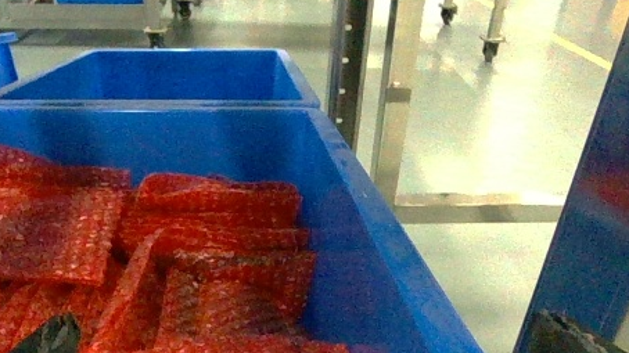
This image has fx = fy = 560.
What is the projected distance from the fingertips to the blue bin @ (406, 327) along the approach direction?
about 8.1 centimeters
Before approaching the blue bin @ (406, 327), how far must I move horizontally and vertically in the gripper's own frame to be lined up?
right 4.7 centimeters, down 6.9 centimeters
